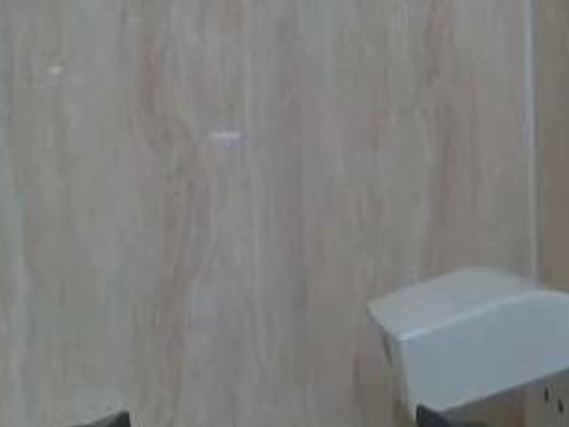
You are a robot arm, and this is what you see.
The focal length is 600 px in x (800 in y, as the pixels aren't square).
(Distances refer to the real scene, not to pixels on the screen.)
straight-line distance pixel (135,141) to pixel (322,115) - 13.2 centimetres
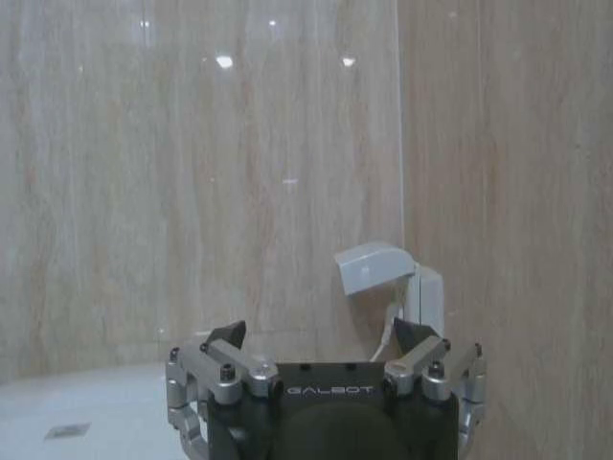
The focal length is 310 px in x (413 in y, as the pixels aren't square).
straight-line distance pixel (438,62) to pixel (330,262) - 29.7 centimetres
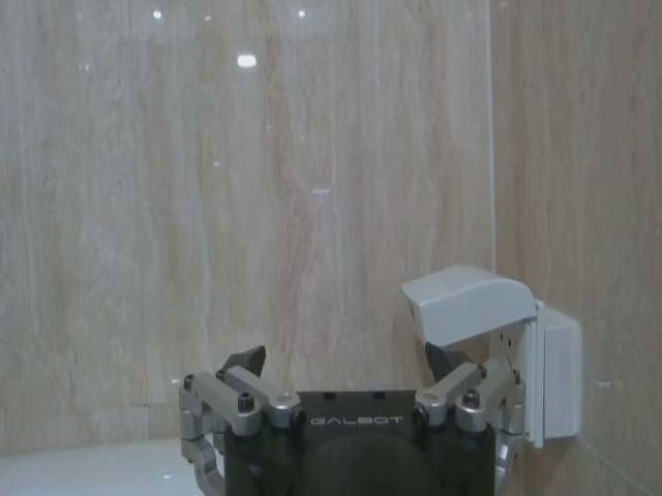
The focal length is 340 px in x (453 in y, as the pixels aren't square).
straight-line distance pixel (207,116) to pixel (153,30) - 10.9 centimetres
